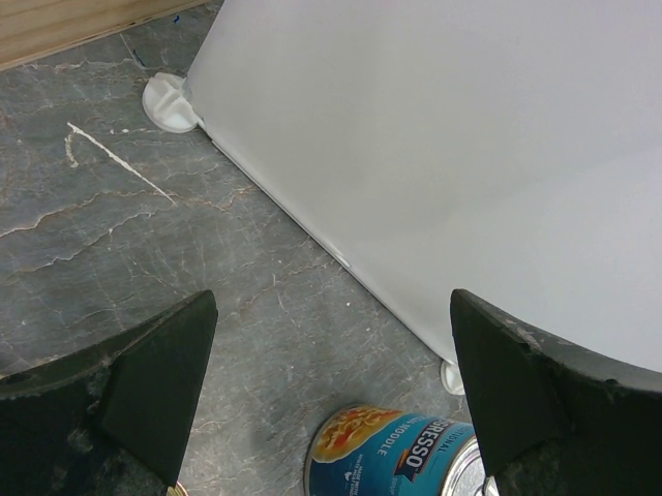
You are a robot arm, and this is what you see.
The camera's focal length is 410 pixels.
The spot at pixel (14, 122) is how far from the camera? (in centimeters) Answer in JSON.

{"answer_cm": 20.2}

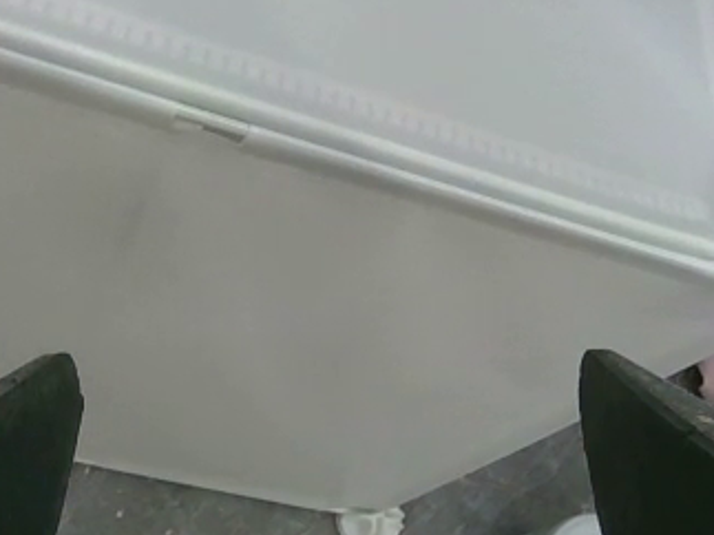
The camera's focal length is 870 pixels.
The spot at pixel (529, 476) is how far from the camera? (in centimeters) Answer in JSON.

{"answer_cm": 51.7}

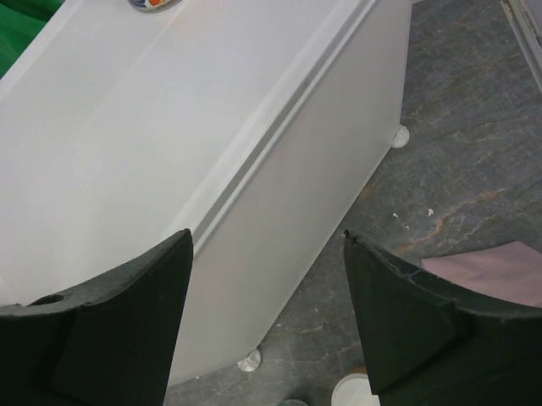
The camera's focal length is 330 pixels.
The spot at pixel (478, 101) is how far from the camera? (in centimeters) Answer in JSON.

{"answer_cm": 49.4}

